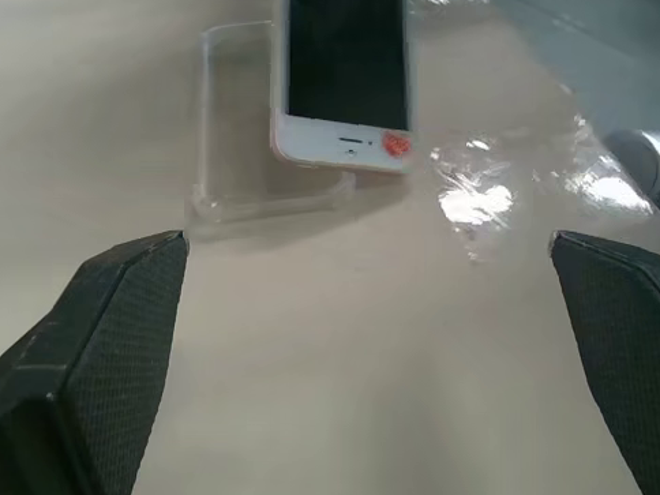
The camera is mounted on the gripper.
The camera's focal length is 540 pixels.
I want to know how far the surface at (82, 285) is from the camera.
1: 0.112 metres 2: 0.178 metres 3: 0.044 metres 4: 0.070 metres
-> 4: 0.070 metres
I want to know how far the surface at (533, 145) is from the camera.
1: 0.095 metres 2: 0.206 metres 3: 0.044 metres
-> 2: 0.206 metres
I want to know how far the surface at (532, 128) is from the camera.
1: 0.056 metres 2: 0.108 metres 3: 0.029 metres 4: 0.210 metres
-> 4: 0.210 metres
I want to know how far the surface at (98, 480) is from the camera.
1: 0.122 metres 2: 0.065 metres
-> 2: 0.065 metres
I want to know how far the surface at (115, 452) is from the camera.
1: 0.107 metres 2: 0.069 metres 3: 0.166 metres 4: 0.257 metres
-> 2: 0.069 metres
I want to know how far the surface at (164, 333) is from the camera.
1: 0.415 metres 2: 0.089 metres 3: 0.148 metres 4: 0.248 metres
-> 2: 0.089 metres
